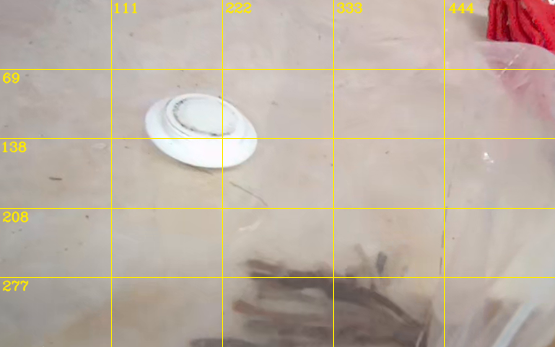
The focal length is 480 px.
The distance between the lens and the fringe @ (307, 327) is 21cm.
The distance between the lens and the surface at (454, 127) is 33cm.
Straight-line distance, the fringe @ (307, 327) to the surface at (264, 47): 21cm.
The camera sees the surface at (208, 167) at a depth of 27cm.
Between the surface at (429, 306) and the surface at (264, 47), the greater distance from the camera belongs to the surface at (264, 47).
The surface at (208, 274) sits 22cm from the camera.
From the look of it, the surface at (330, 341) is 20cm from the camera.
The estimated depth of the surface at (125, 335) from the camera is 20cm.
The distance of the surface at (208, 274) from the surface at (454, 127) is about 20cm.
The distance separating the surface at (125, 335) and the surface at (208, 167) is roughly 9cm.
